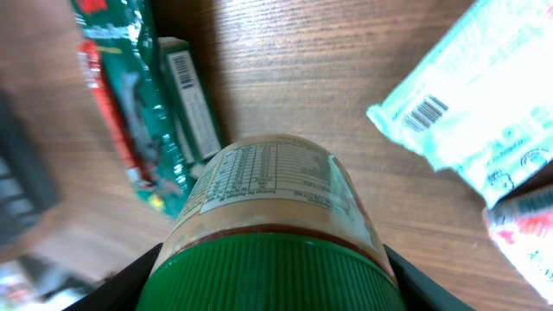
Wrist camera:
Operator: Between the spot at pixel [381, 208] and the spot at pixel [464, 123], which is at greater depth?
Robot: The spot at pixel [381, 208].
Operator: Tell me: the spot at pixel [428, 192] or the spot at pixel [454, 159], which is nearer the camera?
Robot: The spot at pixel [454, 159].
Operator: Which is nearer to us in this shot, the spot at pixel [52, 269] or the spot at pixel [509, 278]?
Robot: The spot at pixel [509, 278].
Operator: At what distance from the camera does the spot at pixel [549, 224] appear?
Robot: 13.5 cm.
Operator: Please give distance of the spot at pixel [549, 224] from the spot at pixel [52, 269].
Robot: 95.0 cm.
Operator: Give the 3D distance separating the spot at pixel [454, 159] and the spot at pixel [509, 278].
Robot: 10.8 cm.
